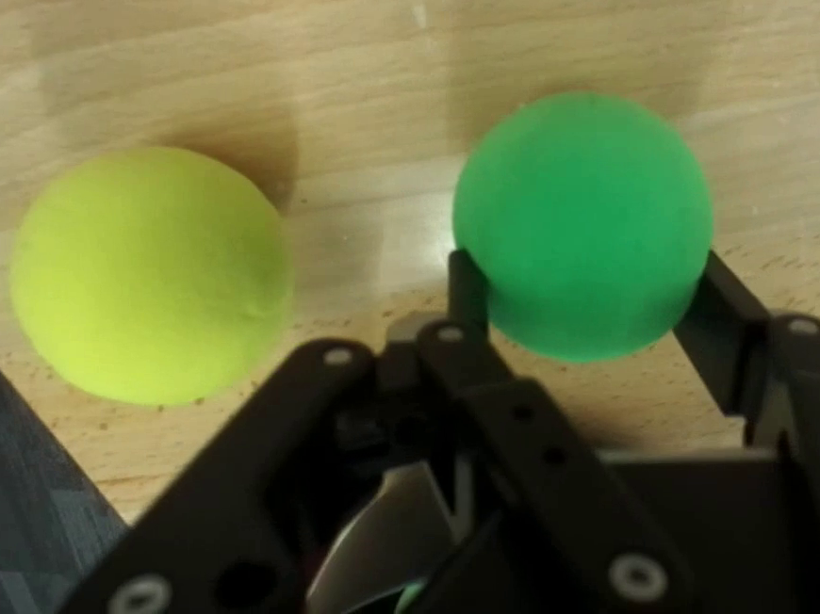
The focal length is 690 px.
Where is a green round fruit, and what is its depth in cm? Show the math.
Pixel: (582, 210)
Endpoints: (484, 274), (702, 171)
Size in pixels = √((702 − 484)² + (274 − 171)²) = 241 px
True size ≈ 5.0 cm
Distance from the camera = focal length × true size / size in pixels = 690 × 5.0 / 241 = 14.3 cm
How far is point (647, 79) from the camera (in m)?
0.170
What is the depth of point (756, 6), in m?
0.161
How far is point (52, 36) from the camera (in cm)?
16.5
